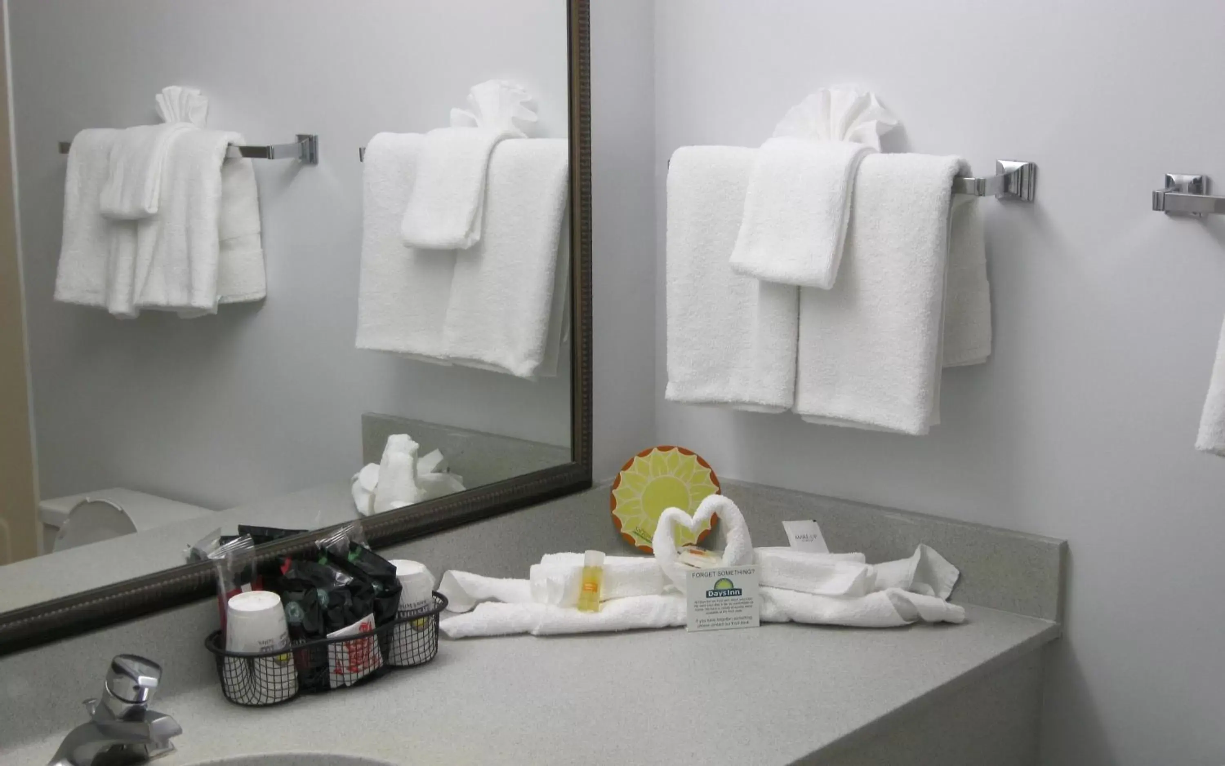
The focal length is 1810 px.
(1) Would the yellow sun decorative plate near (660, 493) go between two walls 0.08 m apart?
Solution: Nope.
(2) Camera distance of the folded white hand towel near (881, 301)? A rough figure will do.
Solution: Around 1.8 m.
(3) Before I go further, how long is the black wire basket near (327, 658)? A rough figure will do.
Solution: Around 0.2 m.
